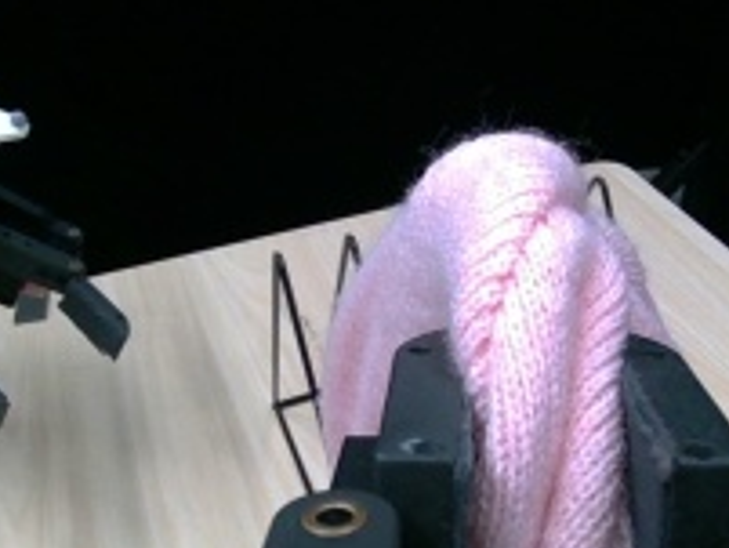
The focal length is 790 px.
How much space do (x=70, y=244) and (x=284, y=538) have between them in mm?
384

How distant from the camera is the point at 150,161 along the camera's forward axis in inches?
48.53

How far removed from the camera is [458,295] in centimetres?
9.8

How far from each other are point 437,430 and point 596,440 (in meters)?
0.02

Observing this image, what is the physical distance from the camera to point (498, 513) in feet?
0.27

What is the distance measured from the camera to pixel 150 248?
131.6 centimetres

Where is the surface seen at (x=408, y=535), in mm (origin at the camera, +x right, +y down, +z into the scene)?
(4, 25, 74)

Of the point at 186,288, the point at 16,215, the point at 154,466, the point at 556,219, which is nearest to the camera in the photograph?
the point at 556,219

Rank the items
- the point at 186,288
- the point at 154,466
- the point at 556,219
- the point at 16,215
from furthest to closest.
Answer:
the point at 186,288 → the point at 154,466 → the point at 16,215 → the point at 556,219

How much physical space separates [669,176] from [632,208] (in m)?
1.01

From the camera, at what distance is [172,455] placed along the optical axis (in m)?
0.47

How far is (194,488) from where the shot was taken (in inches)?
17.88

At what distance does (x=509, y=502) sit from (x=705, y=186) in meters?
1.66

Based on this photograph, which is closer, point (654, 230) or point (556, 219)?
point (556, 219)

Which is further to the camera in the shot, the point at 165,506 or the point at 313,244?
the point at 313,244

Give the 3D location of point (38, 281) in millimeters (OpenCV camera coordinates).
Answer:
(-160, 5, 412)

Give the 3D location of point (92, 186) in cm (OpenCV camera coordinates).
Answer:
(-39.5, -12.5, 122.5)

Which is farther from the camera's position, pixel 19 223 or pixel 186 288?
pixel 186 288

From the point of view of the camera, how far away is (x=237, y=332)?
0.56 meters

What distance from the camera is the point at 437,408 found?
0.269 feet

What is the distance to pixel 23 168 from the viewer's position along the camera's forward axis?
1.18 meters

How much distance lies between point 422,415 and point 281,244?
572mm

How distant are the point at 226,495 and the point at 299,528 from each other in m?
0.40
